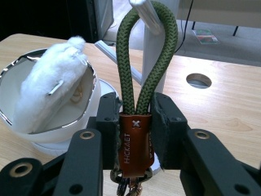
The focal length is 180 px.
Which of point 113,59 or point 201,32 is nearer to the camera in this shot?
point 113,59

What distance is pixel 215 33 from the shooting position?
6.225 ft

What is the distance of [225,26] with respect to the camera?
201.8cm

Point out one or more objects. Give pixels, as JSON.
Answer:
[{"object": "green rope keychain", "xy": [147, 57]}]

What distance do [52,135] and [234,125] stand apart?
0.27 m

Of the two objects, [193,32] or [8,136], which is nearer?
[8,136]

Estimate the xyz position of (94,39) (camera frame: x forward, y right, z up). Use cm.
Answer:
(150.0, -31.3, 50.0)

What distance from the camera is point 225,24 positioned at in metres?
1.31

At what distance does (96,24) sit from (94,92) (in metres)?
1.41

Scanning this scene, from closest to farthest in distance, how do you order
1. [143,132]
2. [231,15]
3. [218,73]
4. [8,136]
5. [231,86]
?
[143,132] → [8,136] → [231,86] → [218,73] → [231,15]

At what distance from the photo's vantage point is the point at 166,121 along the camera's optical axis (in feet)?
0.25

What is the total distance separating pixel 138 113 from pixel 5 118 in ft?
0.60

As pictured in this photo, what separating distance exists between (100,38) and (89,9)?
12.20 inches

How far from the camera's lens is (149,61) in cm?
13.6

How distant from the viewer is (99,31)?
157.4 cm

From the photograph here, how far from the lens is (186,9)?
1272mm

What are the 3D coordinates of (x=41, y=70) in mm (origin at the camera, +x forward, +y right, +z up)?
(168, -87, 27)

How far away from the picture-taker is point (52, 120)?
9.08 inches
